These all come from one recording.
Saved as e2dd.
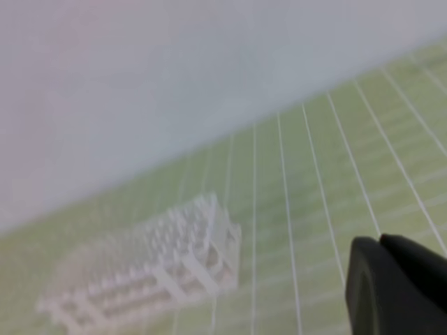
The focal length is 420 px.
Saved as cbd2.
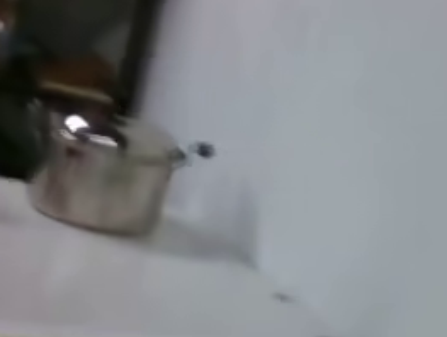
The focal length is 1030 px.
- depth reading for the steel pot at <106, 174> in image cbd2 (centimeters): 145.2
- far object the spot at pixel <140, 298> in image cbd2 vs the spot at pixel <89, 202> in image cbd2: spot at pixel <89, 202> in image cbd2
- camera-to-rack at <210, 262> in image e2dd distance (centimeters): 46.4
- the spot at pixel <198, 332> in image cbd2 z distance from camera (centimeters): 119.1
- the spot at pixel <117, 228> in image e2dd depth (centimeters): 73.8
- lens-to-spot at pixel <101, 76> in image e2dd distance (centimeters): 79.6
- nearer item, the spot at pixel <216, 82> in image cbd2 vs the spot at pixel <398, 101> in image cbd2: spot at pixel <398, 101> in image cbd2
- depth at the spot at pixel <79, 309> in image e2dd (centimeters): 51.8
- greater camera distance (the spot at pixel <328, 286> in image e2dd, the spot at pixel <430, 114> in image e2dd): spot at pixel <430, 114> in image e2dd
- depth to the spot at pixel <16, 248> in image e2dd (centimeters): 90.7
